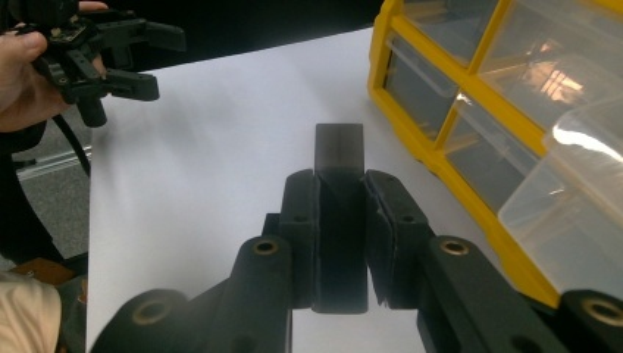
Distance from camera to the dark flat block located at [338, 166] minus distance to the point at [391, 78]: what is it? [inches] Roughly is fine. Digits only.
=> -11
